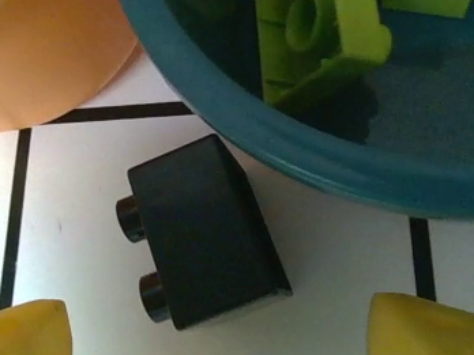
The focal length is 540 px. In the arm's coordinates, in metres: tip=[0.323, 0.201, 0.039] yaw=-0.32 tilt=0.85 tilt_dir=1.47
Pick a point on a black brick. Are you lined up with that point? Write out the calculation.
Black brick: at (202, 232)
Where the gripper would land if it went straight down: (246, 327)
Gap right in the image ≈ -0.004 m
Gap up in the image ≈ 0.018 m
Image right, in the arm's axes = (cos(yaw), sin(yaw)) = (cos(-0.32), sin(-0.32)) = (0.949, -0.315)
Image up, in the arm's axes = (-sin(yaw), cos(yaw)) = (0.315, 0.949)
Move = gap right × image right + gap up × image up = -0.004 × (0.949, -0.315) + 0.018 × (0.315, 0.949) = (0.002, 0.018) m
Target = tip + move = (0.323, 0.201) + (0.002, 0.018) = (0.325, 0.219) m
Length of the move = √(0.002² + 0.018²) = 0.018 m
Lined up (within 0.02 m)? 0.018 < 0.02, so yes
